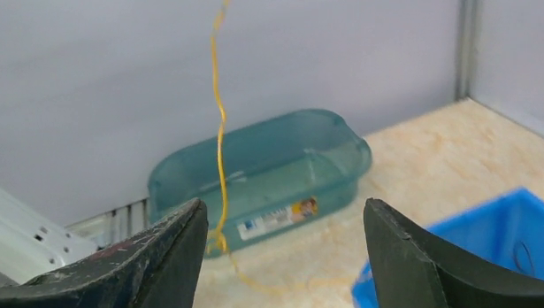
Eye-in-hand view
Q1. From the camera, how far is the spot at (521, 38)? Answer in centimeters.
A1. about 68.4 centimeters

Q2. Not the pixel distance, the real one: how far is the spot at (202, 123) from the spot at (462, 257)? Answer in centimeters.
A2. about 67.4 centimeters

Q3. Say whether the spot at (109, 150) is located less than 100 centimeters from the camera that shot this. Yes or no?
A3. yes

